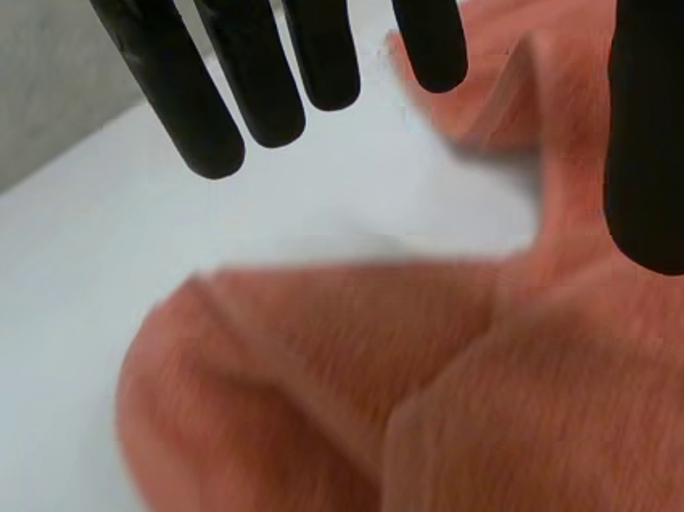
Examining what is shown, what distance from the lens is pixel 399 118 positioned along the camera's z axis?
37.1 centimetres

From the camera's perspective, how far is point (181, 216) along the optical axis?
0.404 m

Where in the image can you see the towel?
(615, 435)

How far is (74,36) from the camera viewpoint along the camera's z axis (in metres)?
0.564

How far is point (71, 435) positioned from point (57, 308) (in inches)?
4.51

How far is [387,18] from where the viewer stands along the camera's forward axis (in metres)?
0.496

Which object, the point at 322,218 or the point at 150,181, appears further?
the point at 150,181

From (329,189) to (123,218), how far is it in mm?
165

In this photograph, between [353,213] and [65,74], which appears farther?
[65,74]

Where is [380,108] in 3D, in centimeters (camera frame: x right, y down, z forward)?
(2.4, -9.2, 39.0)

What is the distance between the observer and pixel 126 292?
1.207 ft

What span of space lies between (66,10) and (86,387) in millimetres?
378

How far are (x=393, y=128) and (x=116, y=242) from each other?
19.2 centimetres

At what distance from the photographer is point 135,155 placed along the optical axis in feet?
1.677

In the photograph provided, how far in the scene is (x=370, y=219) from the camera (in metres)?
0.316

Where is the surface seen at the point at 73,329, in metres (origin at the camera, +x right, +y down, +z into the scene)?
(-0.145, 0.039, 0.362)

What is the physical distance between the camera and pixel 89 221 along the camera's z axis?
0.458 meters

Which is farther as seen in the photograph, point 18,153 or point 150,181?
point 18,153
